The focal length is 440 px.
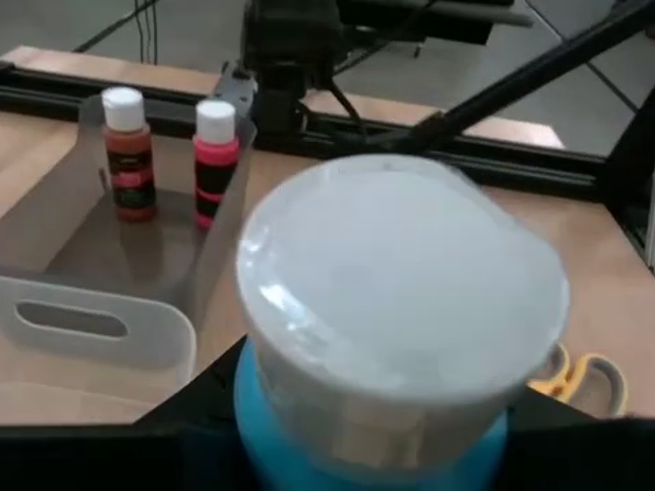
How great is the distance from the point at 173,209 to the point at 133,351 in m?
0.176

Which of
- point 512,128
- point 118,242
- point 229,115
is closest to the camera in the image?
point 229,115

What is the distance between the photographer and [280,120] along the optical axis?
459 millimetres

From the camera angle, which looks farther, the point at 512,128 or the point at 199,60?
the point at 199,60

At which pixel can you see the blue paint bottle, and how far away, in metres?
[386,340], 0.038 metres

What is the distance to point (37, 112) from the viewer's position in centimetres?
45.1

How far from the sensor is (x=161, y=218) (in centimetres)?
37.0

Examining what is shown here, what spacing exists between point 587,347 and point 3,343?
0.393 metres

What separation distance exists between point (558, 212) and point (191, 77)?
47.2 cm

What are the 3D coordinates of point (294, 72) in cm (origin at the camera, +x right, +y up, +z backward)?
(-3.4, 17.2, -43.9)

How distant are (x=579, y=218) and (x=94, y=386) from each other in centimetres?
45.0

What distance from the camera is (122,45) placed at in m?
2.760

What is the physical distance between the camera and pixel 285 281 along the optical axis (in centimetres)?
4.0

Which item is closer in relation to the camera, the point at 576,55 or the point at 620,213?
the point at 576,55

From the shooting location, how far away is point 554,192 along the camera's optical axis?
0.478 meters

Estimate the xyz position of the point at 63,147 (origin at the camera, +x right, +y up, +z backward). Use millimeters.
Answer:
(-264, 98, -419)

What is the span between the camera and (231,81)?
512mm

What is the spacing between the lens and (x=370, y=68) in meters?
2.721
